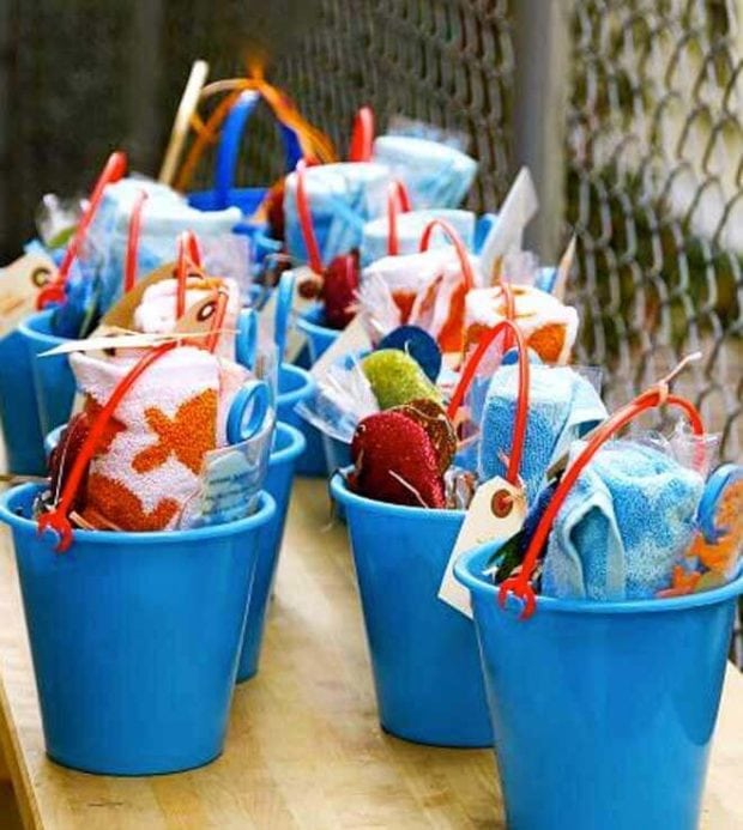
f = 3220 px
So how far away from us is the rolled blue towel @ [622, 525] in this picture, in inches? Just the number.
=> 75.8
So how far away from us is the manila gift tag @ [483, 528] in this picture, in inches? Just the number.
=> 81.6
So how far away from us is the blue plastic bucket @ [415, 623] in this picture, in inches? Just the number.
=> 85.1
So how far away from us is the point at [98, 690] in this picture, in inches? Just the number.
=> 82.7
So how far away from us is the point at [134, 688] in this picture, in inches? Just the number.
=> 82.6
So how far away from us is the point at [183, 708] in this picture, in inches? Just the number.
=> 83.4
